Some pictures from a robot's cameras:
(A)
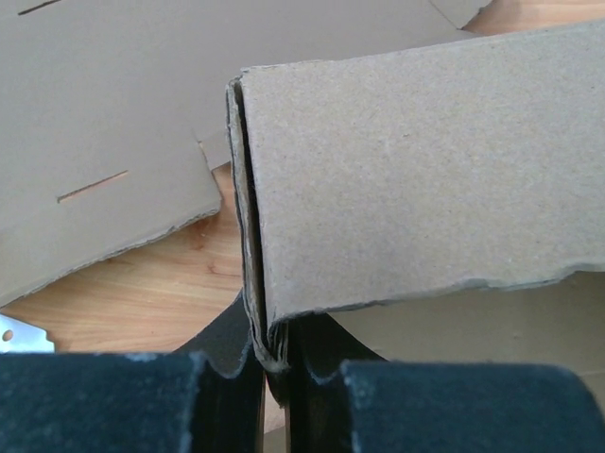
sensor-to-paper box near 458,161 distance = 3.6 inches
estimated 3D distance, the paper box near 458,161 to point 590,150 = 1.2 inches
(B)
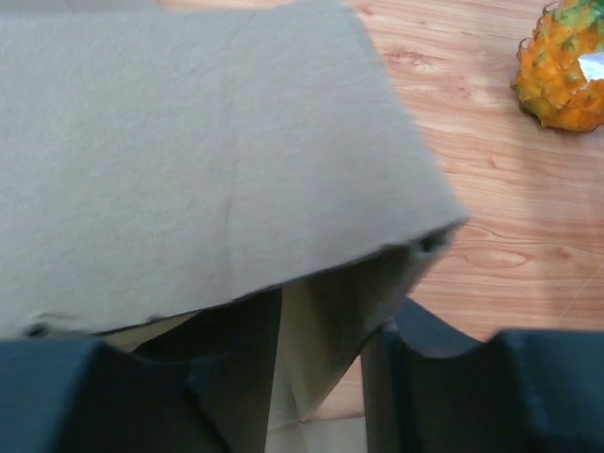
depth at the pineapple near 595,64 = 10.5 inches
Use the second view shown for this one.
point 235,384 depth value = 3.1 inches
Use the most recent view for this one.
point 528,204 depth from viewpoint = 11.5 inches
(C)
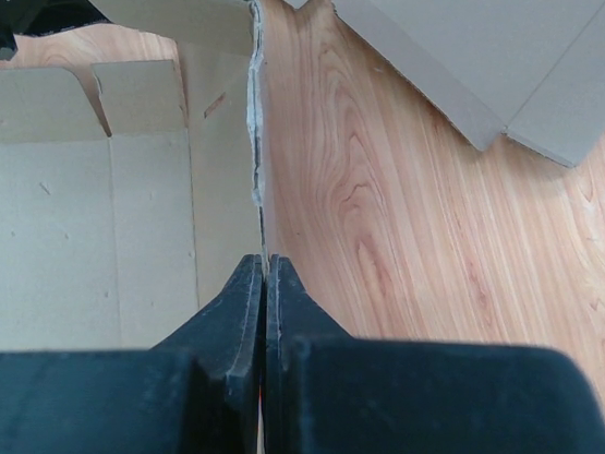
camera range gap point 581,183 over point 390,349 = 14.5 inches
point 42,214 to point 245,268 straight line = 10.7 inches
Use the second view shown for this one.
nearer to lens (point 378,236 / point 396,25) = Point 378,236
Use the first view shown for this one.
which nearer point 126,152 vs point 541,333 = Point 541,333
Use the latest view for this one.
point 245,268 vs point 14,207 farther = Point 14,207
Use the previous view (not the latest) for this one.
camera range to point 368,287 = 4.0 inches
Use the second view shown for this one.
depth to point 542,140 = 12.8 inches
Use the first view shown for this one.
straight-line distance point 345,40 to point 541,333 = 10.6 inches
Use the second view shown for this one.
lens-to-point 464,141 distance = 12.5 inches
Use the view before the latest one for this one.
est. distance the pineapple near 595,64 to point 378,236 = 11.0 inches
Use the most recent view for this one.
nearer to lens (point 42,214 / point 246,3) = Point 246,3
